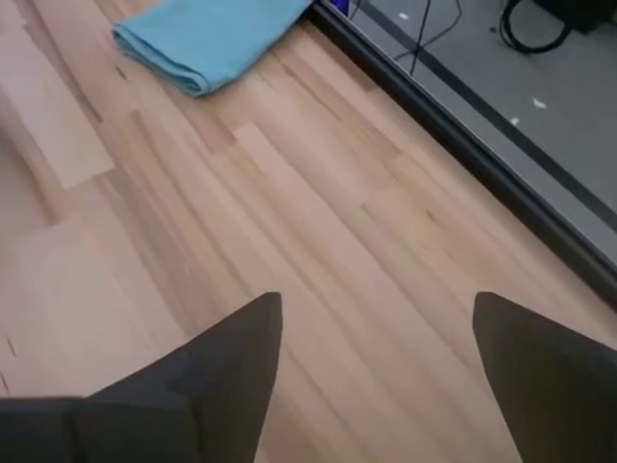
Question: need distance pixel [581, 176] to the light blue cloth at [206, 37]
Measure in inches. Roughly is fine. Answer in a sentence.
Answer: The vector from pixel [581, 176] to the light blue cloth at [206, 37] has a length of 60 inches.

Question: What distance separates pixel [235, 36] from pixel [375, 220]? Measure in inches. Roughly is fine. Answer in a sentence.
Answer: The actual distance between pixel [235, 36] and pixel [375, 220] is close to 9 inches.

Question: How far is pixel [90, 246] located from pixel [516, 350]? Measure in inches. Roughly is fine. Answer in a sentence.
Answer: distance from pixel [90, 246] to pixel [516, 350] is roughly 12 inches

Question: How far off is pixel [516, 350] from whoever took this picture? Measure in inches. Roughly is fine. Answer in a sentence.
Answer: From where the picture was taken, pixel [516, 350] is about 3 inches away.

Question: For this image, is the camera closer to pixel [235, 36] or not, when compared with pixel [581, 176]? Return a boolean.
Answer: True

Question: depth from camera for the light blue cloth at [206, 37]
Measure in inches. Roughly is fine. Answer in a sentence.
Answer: The photo places the light blue cloth at [206, 37] at a depth of 16 inches.

